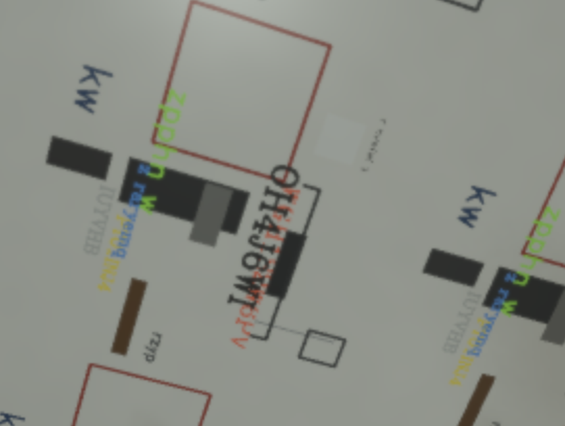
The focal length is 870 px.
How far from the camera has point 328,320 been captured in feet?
0.626

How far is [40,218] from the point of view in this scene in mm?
180

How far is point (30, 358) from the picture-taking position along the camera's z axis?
191 mm

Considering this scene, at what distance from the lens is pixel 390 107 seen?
175 millimetres

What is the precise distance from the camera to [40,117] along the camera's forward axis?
0.566ft

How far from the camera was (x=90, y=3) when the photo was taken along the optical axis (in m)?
0.165

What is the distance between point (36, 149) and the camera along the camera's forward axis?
0.573 feet

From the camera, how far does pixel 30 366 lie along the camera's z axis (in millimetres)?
192

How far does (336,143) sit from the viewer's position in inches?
6.97
